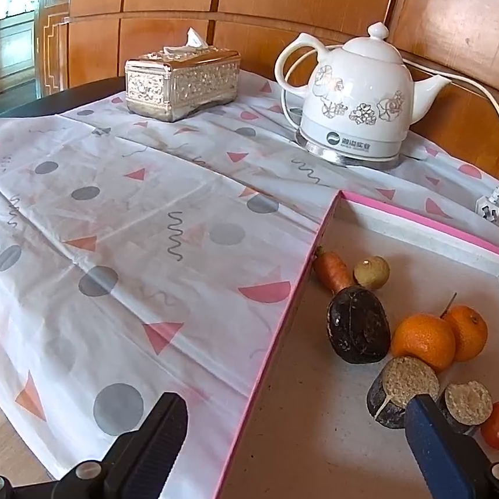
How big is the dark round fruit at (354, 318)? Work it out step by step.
Actual span ≈ 4.6 cm
Edge pixels: (344, 288), (369, 362)
Apparent span = √((369 − 344)² + (362 − 288)²) = 78 px
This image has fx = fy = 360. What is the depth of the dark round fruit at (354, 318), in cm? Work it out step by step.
Distance from the camera = focal length × actual span / apparent span = 360 × 4.6 / 78 = 21.2 cm
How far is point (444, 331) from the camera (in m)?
0.199
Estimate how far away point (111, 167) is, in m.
0.350
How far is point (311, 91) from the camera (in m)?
0.409
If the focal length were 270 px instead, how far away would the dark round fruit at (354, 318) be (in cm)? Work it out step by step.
Distance from the camera = focal length × actual span / apparent span = 270 × 4.6 / 78 = 15.9 cm
